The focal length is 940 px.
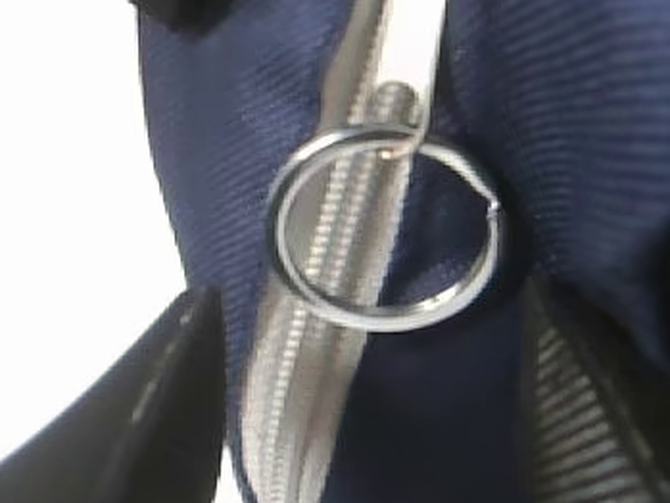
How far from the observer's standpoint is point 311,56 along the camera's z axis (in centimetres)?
13.0

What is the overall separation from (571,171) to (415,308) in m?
0.036

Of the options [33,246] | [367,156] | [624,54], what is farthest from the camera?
[33,246]

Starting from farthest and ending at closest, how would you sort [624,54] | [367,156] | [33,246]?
[33,246]
[367,156]
[624,54]

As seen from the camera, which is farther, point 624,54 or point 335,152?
point 335,152

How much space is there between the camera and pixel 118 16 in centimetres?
57.7

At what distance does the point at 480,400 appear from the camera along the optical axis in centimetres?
13.5

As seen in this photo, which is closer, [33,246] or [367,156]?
[367,156]

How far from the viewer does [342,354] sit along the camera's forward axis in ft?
0.464

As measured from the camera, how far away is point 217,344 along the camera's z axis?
0.114 meters

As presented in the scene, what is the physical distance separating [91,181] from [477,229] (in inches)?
14.72

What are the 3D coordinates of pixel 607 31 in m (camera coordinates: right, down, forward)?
(0.028, -0.022, 0.093)

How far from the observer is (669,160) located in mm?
89

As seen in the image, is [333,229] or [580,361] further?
[333,229]

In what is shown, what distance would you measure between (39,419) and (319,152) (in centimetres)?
28.6

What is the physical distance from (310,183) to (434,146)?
2.0cm

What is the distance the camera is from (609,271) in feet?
0.336

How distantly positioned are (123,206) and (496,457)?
33.8 cm

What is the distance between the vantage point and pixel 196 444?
0.348ft

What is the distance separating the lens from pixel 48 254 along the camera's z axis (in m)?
0.445

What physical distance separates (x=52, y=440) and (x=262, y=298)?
2.51 inches

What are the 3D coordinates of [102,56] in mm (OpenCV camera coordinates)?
(-136, -114, 551)

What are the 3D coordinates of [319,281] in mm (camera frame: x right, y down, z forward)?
(-2, 4, 134)
